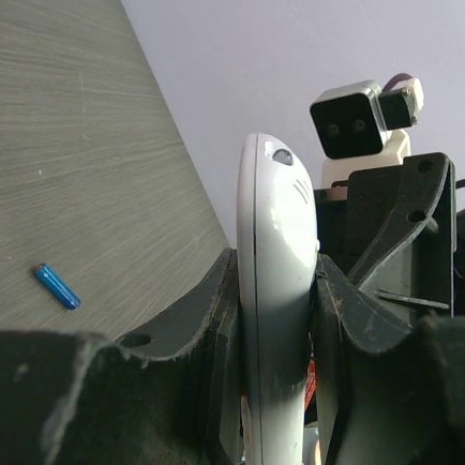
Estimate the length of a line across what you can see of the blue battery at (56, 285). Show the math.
Actual span ≈ 4.4 cm
Edges: (38, 266), (77, 308)
Span in the image = sqrt((77 - 38)^2 + (308 - 266)^2) = 57 px
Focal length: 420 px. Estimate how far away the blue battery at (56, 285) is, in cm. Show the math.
Distance = focal length * actual span / span in the image = 420 * 4.4 / 57 = 32.4 cm
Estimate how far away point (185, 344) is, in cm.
7.1
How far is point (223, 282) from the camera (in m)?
0.112
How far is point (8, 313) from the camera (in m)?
0.277
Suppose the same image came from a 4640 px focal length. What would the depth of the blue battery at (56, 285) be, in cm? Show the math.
Distance = focal length * actual span / span in the image = 4640 * 4.4 / 57 = 358.2 cm
